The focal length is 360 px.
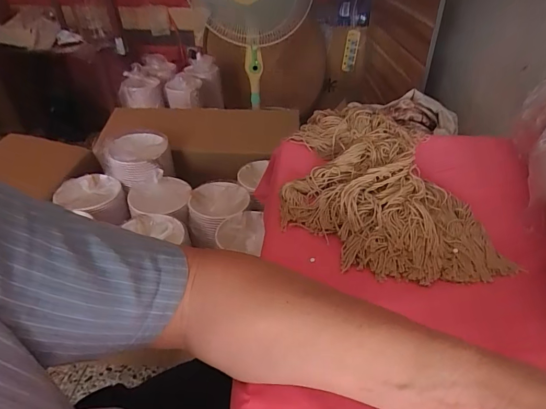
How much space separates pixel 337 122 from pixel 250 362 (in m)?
0.39

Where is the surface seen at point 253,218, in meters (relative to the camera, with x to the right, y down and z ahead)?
(-0.049, 0.037, 0.946)

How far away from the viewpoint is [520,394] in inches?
7.03

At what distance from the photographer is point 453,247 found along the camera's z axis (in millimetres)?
396

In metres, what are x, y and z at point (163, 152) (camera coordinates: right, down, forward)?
(-0.313, -0.151, 1.081)

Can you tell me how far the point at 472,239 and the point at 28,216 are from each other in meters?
0.42

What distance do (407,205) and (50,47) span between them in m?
2.30

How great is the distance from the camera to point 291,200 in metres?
0.47

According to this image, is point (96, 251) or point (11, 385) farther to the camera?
point (96, 251)

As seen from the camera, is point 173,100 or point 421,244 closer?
point 421,244

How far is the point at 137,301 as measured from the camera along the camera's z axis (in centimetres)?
28.2

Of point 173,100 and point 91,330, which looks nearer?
point 91,330

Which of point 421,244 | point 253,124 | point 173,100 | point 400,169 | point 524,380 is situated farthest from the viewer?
point 173,100

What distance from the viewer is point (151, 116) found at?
1.40 meters

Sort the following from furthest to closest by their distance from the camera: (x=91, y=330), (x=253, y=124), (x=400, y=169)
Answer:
(x=253, y=124), (x=400, y=169), (x=91, y=330)

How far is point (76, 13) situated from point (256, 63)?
1169 mm

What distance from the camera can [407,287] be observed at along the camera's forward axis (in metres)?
0.37

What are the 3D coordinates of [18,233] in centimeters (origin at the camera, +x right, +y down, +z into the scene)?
(-15.4, 1.8, 23.4)

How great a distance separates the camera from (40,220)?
0.815 ft

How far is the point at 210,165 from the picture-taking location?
1.26 m

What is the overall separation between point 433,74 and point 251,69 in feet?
2.41

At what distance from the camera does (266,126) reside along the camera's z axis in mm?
1241

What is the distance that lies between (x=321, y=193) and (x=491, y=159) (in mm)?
318
